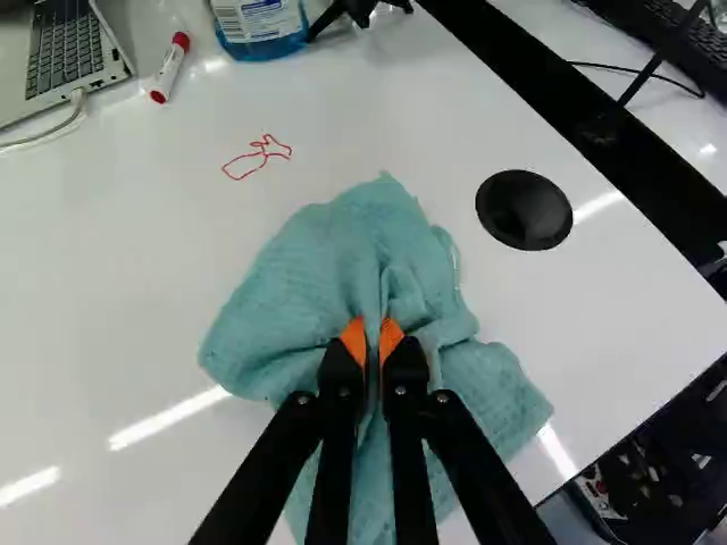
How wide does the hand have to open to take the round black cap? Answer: 3.5 inches
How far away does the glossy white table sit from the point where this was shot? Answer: 9.0 inches
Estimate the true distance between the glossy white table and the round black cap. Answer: 14.6 inches
